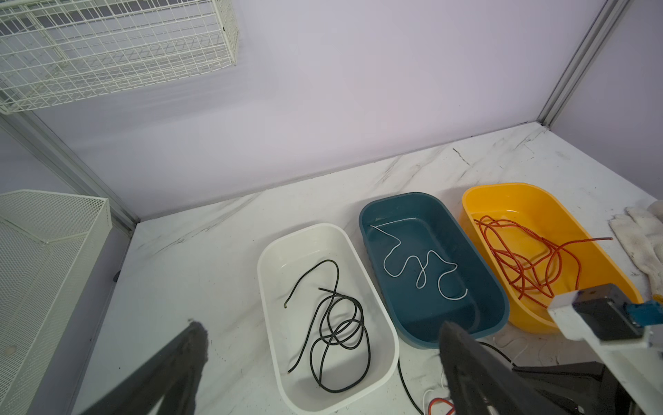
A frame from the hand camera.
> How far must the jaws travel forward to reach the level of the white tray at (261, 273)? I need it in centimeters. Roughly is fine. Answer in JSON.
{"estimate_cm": 24}
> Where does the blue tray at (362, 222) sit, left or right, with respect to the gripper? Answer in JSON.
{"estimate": "right"}
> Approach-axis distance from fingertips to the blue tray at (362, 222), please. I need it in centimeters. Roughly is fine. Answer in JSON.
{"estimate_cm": 30}
